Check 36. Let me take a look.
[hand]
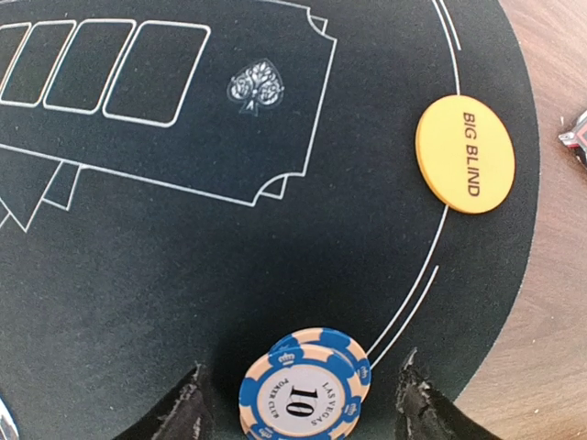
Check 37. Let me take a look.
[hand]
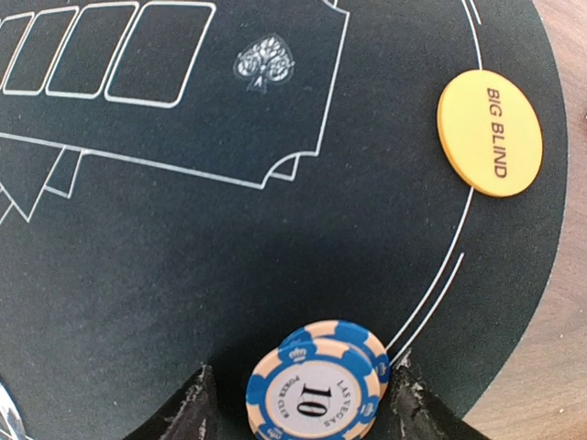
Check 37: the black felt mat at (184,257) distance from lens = 94 mm
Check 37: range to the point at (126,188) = 94 mm
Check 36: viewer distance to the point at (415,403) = 74 mm
